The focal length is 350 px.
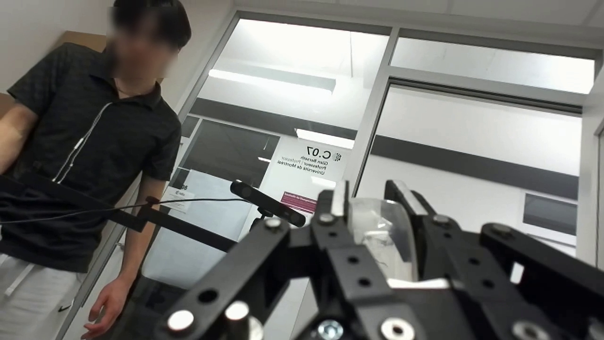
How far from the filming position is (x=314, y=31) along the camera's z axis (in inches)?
106.99

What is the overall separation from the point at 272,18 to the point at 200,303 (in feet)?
9.26

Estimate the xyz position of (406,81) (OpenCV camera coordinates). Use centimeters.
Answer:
(66.6, -55.7, 218.3)

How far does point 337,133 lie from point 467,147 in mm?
912

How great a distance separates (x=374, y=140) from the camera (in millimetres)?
2172

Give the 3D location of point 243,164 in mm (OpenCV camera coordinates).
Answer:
(-447, -43, 2652)

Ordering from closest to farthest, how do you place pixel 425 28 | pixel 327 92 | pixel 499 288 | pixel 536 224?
1. pixel 499 288
2. pixel 536 224
3. pixel 425 28
4. pixel 327 92

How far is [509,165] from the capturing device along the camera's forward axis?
6.366 feet

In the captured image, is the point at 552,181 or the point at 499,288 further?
the point at 552,181

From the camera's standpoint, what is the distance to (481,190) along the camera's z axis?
193.9 cm

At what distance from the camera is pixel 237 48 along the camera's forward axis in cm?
285.0

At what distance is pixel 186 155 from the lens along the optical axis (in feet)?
9.08

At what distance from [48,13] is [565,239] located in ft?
9.74

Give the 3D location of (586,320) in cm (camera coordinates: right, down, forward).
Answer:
(8.0, 4.3, 9.8)

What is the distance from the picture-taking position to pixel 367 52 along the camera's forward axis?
101.21 inches

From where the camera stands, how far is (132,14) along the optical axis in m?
0.88

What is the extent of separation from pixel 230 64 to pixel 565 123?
234.9 centimetres

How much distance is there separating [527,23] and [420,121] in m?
0.80

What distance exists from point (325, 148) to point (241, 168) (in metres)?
0.66

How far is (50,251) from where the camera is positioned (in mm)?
881

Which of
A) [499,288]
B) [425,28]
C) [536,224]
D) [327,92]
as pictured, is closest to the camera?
[499,288]

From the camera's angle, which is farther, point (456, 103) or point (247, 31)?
point (247, 31)

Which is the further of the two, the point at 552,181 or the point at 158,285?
the point at 158,285
